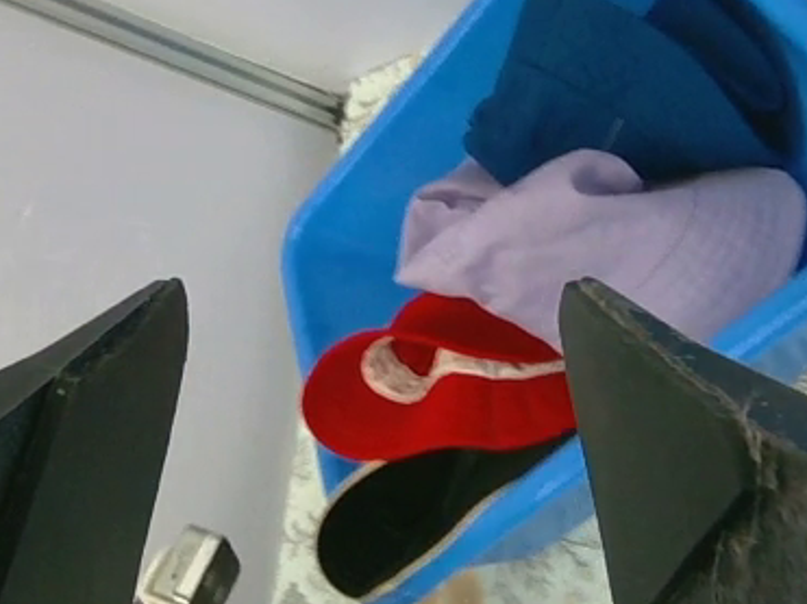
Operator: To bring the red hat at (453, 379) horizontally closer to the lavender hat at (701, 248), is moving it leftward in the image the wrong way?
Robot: Yes
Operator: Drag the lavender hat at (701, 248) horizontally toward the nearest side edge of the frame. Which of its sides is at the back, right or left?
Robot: Left
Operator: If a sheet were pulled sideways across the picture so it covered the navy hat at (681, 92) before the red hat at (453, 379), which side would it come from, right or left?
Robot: Right
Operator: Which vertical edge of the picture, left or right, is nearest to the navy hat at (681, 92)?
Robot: Right
